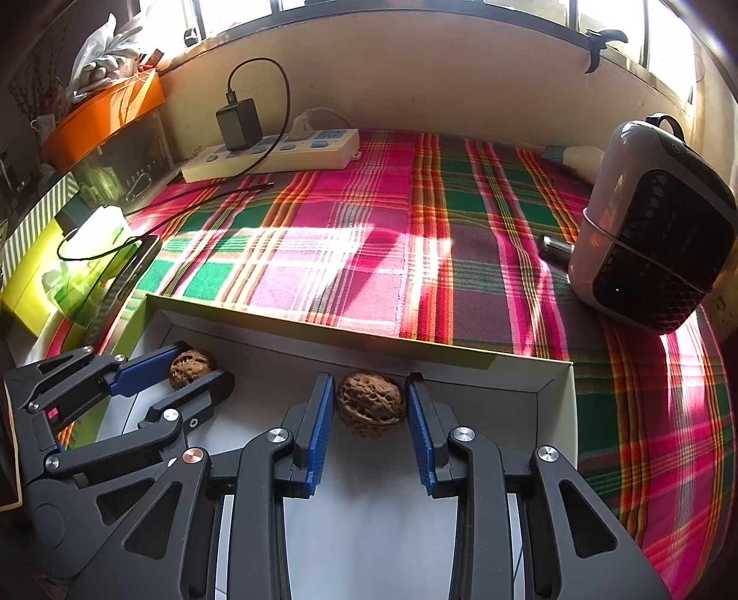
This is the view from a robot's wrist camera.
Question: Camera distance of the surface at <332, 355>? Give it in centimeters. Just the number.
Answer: 13.5

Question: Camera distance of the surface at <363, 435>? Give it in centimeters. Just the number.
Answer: 10.9

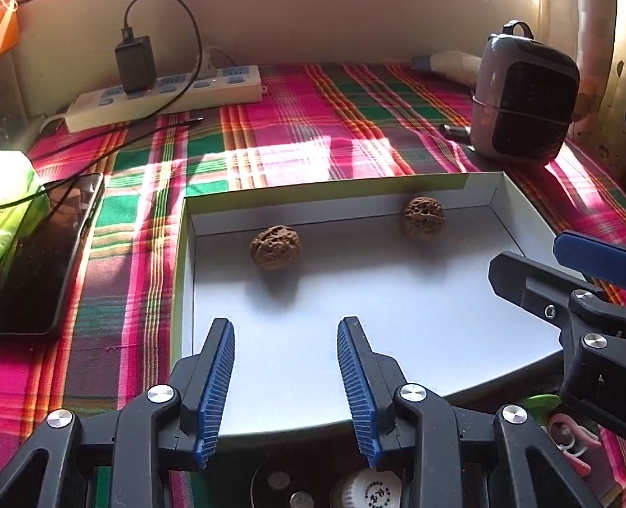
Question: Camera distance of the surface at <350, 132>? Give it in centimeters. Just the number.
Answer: 33.3

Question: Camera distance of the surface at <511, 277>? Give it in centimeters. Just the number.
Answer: 11.9

